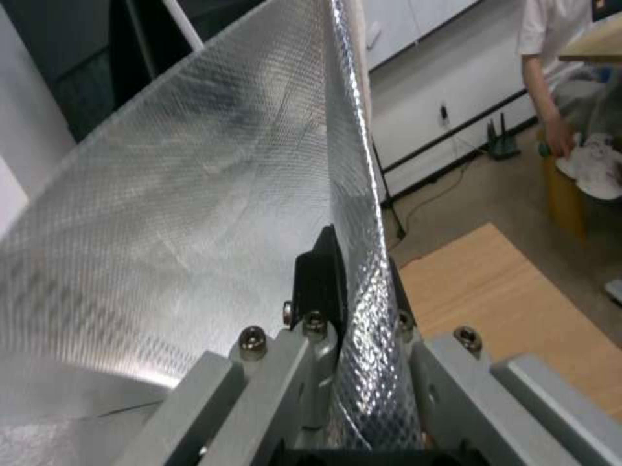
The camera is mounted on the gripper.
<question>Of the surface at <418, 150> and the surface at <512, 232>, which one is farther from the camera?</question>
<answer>Looks like the surface at <418, 150>.</answer>
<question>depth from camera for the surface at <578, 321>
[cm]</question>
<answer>Maybe 40 cm.</answer>
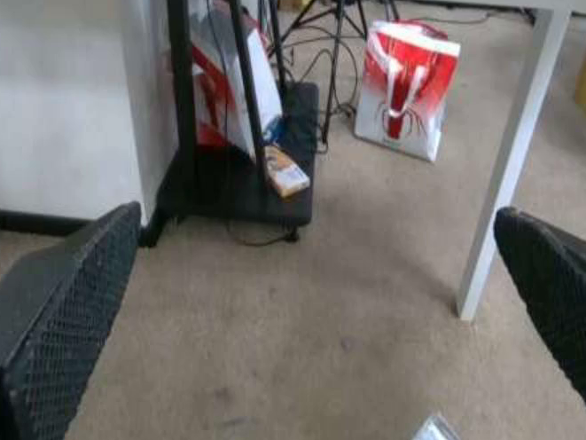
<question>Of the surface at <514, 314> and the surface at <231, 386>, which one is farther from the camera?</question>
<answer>Looks like the surface at <514, 314>.</answer>
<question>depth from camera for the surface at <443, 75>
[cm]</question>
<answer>Maybe 135 cm.</answer>
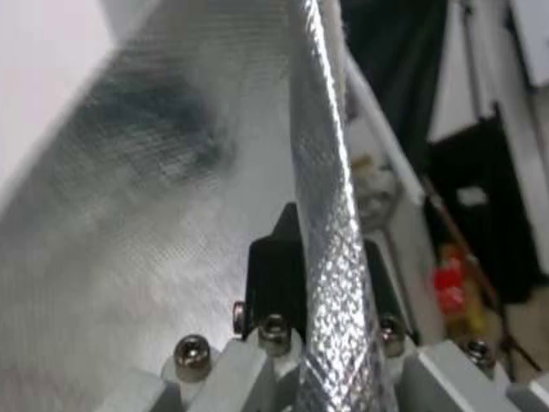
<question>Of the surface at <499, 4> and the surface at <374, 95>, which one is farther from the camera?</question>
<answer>Looks like the surface at <499, 4>.</answer>
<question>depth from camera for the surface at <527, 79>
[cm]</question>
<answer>Maybe 205 cm.</answer>
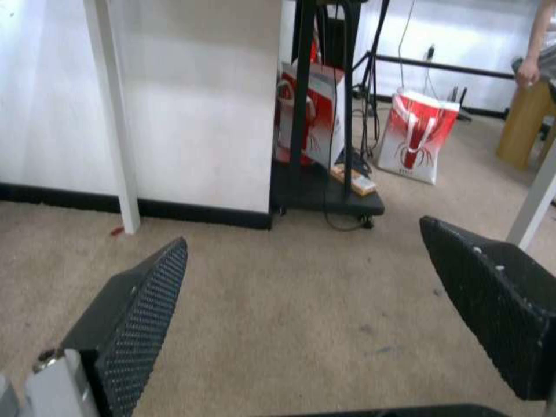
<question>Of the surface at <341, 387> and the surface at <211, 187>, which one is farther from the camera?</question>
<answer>Looks like the surface at <211, 187>.</answer>
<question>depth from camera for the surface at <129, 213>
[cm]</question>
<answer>Maybe 85 cm.</answer>
